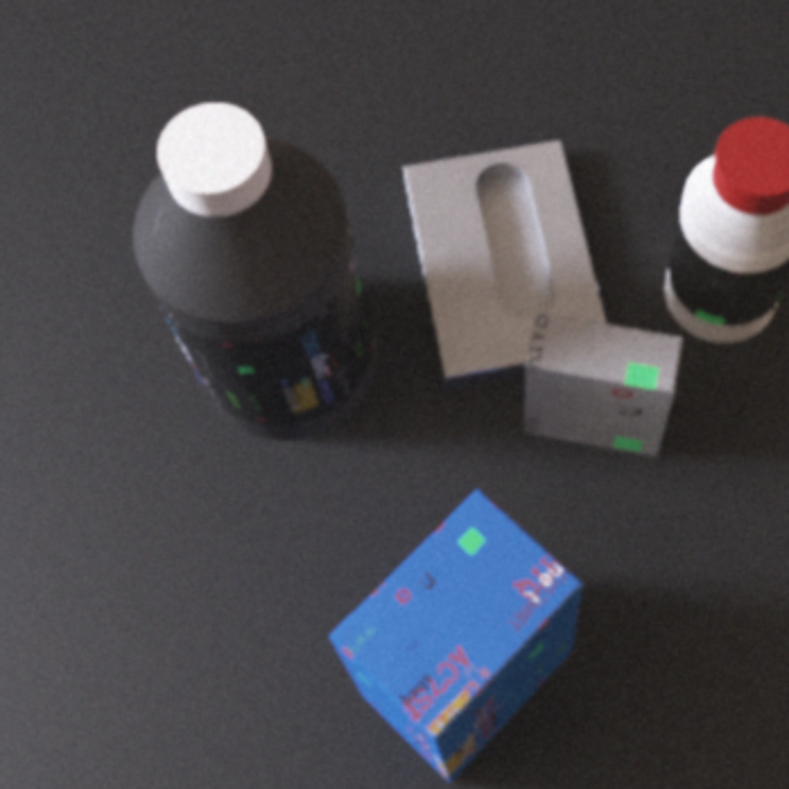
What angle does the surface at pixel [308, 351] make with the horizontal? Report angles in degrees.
90
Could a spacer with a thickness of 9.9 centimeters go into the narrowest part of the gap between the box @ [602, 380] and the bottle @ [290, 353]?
no
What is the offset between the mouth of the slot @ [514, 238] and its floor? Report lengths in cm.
0.9
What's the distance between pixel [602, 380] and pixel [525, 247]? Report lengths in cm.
10.5
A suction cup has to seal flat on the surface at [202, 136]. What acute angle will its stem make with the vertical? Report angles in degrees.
0
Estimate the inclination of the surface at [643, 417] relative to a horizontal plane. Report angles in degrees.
90
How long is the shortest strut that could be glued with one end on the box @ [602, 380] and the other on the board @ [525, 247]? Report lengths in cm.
0.5
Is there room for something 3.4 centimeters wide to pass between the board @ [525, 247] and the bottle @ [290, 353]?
no
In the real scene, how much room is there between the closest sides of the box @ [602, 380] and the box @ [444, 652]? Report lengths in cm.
5.6
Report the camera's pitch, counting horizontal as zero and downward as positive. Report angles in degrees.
67
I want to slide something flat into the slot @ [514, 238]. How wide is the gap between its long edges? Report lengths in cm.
2.2
